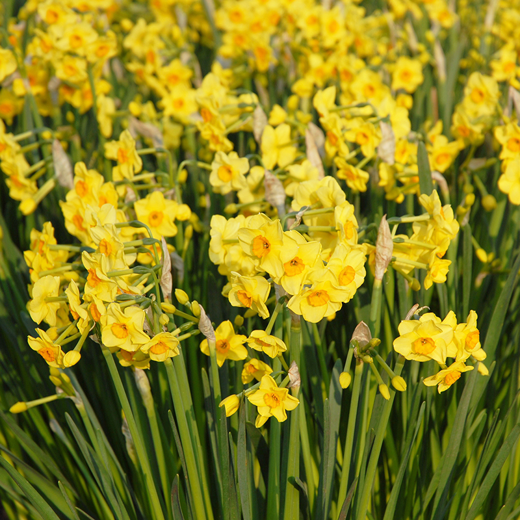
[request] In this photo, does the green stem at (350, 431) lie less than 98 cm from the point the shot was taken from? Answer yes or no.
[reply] Yes
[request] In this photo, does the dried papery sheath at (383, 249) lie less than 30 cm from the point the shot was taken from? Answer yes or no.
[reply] No
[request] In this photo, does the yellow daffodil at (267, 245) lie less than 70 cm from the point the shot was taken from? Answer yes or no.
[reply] Yes
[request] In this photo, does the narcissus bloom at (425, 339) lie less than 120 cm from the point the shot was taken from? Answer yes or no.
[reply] Yes
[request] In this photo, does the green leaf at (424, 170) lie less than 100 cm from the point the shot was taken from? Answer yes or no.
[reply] Yes
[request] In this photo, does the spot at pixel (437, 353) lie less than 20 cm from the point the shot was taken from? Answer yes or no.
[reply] No
